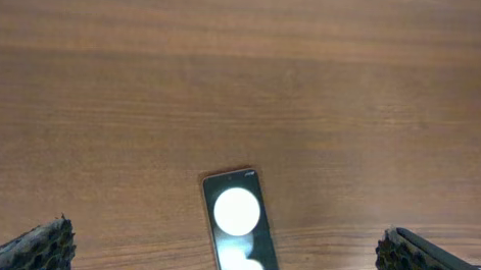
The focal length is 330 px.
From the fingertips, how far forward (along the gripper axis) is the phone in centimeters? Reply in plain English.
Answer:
The phone: 21 cm.
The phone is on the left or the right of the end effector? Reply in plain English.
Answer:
Right, that's it.
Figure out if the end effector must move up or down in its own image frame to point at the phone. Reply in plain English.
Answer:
Move down in the image.
